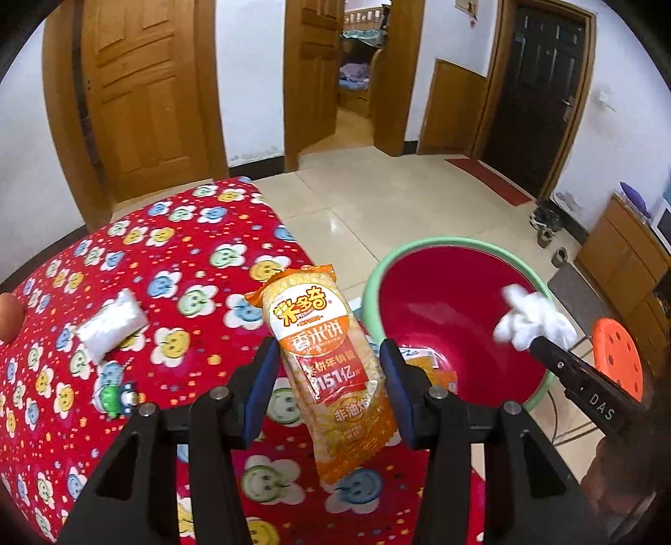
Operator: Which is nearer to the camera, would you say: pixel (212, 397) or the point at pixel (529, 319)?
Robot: pixel (212, 397)
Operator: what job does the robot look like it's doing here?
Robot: moving table items into a tub
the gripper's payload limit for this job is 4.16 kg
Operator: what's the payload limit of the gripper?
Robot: 4.16 kg
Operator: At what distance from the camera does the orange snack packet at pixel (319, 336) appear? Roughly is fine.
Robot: 11 cm
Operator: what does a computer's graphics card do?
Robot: it processes images and video so they can be shown on a screen.
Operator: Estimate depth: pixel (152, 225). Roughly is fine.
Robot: 28 cm
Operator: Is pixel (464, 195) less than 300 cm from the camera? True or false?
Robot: true
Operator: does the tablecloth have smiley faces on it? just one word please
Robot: yes
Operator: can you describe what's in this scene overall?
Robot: a robot or hand-held gripper is over a table covered with a red cloth with smiling flowers, with an orange snack packet between its jaws. beside the table is a round tub, green on the outside and dark red inside, and another black gripper at the right is near a crumpled white item. behind them are a tiled floor, wooden doors and a dark front door.
